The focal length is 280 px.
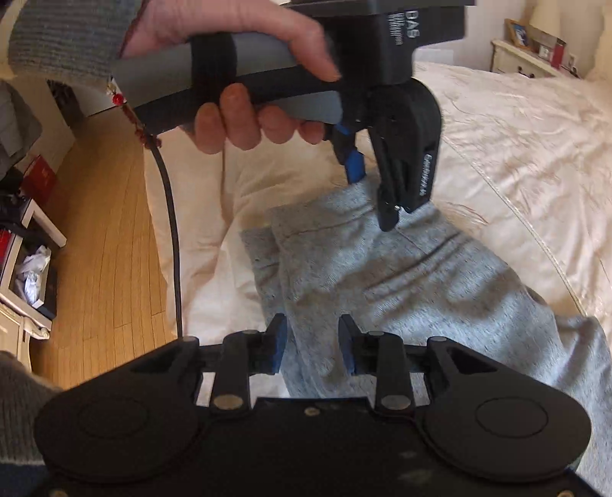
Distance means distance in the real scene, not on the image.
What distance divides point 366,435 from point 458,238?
0.21m

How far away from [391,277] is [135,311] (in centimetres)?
115.7

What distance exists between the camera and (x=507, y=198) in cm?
27.2

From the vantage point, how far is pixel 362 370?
95 millimetres

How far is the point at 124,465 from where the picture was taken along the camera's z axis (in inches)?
1.25

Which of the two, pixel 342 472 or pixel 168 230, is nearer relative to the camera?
pixel 342 472

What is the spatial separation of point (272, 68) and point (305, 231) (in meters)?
0.15

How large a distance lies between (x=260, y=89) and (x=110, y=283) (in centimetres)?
136.8

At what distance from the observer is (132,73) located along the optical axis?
9.3 cm

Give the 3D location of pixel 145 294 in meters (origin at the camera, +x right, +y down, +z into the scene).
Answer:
(-0.705, 0.171, 1.052)

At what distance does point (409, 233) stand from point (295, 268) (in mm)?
99

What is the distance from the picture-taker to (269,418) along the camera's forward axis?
5.3 cm

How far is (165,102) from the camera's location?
0.360 feet

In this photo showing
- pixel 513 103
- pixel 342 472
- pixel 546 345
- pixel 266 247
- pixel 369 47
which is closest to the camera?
pixel 342 472

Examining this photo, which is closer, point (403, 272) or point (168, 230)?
point (403, 272)

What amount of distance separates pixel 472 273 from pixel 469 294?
0.061 feet

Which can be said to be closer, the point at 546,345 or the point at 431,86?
the point at 546,345

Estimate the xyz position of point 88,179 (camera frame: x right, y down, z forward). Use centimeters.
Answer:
(-173.2, -57.7, 164.9)

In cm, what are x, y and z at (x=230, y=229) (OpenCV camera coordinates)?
(-8.4, -2.5, 27.9)

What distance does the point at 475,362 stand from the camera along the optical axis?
72mm

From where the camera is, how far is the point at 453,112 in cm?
37.1

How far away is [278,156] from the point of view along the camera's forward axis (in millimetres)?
330

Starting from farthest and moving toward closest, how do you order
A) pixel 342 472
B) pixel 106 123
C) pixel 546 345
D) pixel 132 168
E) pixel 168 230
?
pixel 106 123, pixel 132 168, pixel 168 230, pixel 546 345, pixel 342 472
